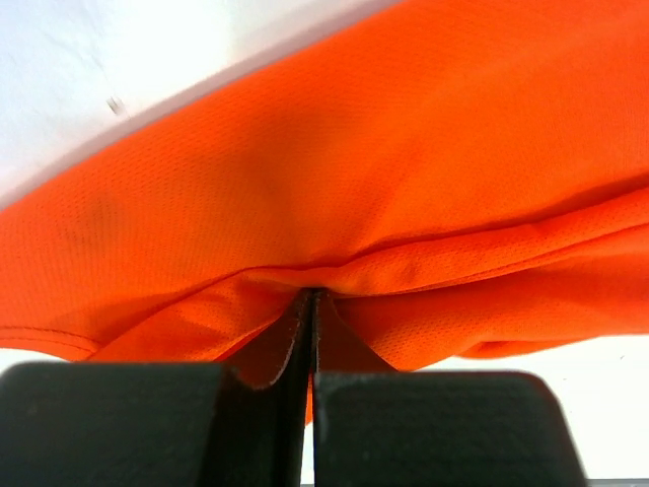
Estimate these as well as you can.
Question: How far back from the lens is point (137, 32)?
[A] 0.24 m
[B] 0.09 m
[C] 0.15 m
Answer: B

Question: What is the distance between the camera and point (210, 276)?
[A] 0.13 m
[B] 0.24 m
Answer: A

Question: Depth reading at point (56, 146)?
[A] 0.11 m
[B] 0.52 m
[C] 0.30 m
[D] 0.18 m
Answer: A

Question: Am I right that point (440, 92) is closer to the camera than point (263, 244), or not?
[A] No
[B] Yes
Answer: B

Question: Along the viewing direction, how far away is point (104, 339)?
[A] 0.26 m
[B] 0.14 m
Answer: B

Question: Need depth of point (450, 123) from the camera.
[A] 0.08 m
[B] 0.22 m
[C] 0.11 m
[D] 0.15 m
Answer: C

